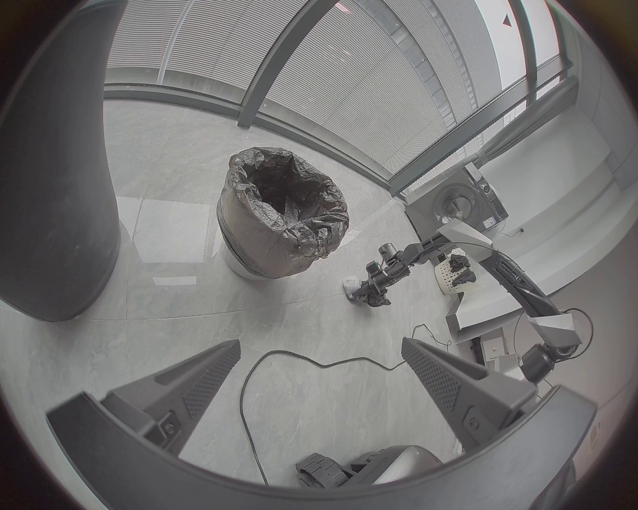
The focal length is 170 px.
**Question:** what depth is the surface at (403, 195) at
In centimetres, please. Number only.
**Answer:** 165.6

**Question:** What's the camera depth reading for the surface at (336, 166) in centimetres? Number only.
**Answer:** 104.9

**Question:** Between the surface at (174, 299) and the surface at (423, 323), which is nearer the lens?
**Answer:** surface at (174, 299)

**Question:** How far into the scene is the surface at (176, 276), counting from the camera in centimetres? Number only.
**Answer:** 31.1

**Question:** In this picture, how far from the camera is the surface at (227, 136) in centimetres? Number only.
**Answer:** 58.2

